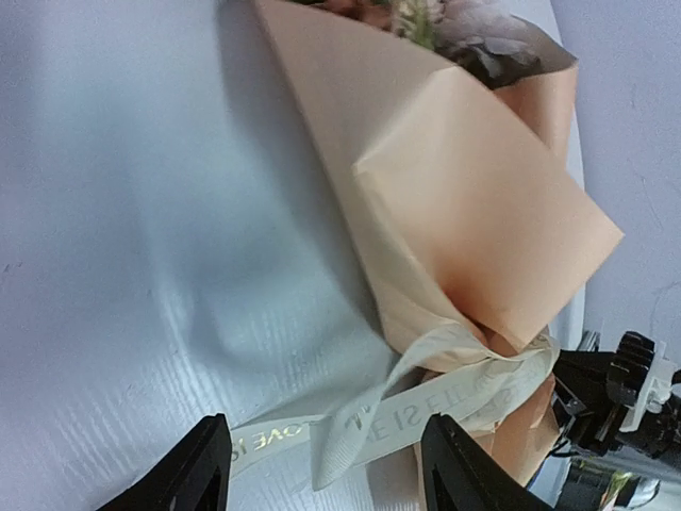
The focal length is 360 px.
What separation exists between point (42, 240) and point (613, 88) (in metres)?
0.74

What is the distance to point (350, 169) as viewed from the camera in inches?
4.66

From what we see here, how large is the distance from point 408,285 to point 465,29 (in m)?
0.16

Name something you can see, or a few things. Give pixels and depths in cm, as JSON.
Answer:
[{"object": "paper", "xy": [457, 192], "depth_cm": 12.8}, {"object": "ribbon", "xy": [448, 400], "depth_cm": 17.4}]

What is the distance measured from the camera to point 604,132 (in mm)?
482

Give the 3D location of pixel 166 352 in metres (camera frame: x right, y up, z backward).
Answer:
(-0.069, -0.043, -0.136)

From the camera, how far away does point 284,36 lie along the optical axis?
0.384ft

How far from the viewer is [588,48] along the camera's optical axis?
1.523 feet

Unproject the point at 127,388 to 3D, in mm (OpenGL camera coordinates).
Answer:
(-84, -57, -125)

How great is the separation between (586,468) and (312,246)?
1.06 m

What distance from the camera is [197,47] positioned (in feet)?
0.44

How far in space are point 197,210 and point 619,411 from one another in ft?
1.02

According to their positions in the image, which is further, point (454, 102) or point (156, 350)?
point (156, 350)

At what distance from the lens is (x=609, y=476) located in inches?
25.44

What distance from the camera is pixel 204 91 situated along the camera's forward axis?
140 millimetres

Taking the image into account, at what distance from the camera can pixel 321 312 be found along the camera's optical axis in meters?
0.18

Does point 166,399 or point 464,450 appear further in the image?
point 166,399

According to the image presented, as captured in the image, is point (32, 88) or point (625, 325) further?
point (625, 325)
